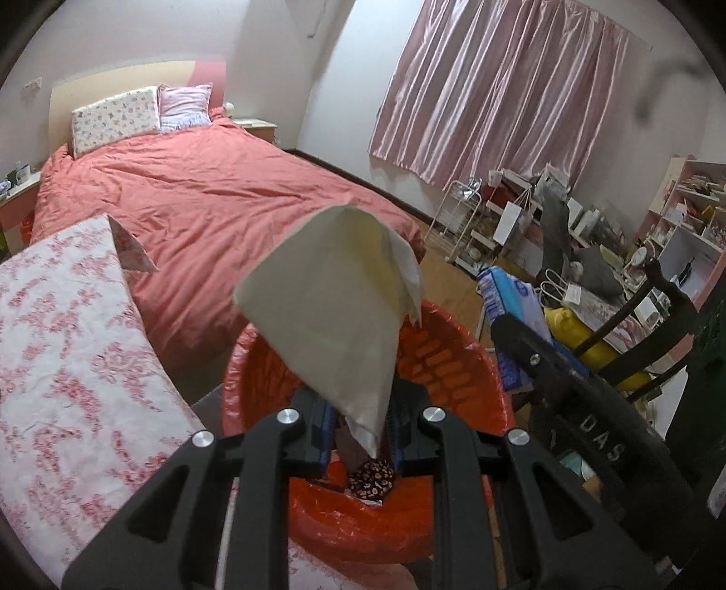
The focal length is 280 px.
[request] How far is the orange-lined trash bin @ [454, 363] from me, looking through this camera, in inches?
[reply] 12.1 in
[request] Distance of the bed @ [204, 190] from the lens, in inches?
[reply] 34.0 in
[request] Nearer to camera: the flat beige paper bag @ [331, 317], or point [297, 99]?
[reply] the flat beige paper bag @ [331, 317]
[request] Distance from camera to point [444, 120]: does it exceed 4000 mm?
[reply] no
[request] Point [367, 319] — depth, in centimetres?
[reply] 9.3 cm
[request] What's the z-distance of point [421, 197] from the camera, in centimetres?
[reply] 230.0 cm
